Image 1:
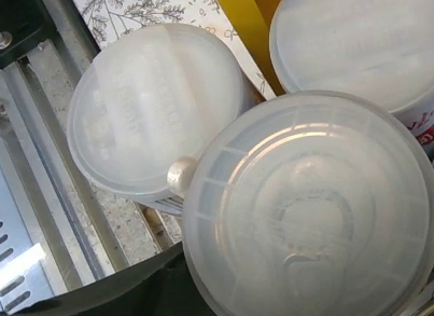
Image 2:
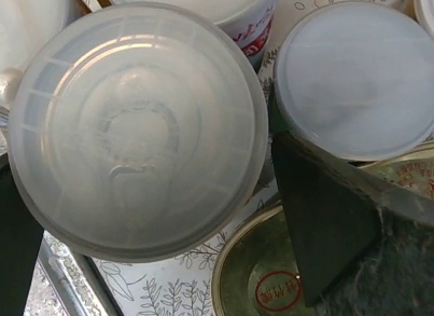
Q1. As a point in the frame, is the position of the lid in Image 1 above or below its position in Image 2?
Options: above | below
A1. below

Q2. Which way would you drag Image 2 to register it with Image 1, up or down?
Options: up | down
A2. down

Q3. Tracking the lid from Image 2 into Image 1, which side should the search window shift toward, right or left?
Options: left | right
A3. right

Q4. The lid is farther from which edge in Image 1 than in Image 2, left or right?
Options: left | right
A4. left

